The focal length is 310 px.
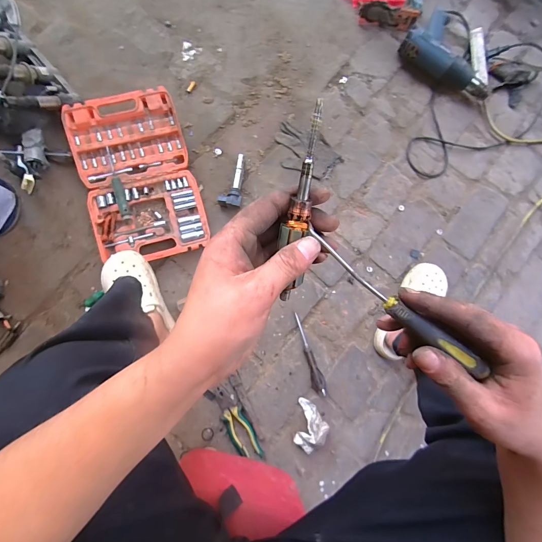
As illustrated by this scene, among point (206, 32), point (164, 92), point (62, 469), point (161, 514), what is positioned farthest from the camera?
point (206, 32)

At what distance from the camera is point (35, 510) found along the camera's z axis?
194 millimetres

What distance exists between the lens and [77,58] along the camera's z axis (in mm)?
781

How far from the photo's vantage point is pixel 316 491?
0.739 m

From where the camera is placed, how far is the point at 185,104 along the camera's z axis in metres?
0.811

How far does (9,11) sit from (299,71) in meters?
0.624

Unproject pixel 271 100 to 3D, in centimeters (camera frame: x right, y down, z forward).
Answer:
(0.2, -45.3, 83.3)

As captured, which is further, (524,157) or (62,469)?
(524,157)

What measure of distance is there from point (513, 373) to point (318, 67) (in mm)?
907

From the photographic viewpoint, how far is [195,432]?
2.364 ft

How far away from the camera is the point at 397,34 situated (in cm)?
90.9

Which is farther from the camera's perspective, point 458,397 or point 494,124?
point 494,124

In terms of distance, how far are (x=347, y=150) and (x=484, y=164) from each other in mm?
403

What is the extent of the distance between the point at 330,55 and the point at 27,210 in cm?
87.3

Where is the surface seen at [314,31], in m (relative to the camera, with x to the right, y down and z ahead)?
(0.122, -0.665, 0.870)

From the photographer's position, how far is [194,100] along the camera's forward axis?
816 mm

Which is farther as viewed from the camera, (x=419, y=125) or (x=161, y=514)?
(x=419, y=125)

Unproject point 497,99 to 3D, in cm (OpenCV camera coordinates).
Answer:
(66.6, -50.5, 91.6)

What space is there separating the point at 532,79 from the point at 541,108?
88 millimetres

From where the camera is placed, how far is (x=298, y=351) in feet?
2.509

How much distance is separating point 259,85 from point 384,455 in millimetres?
985

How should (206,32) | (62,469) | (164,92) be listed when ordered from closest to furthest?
(62,469)
(164,92)
(206,32)

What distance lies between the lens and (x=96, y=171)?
0.735 meters
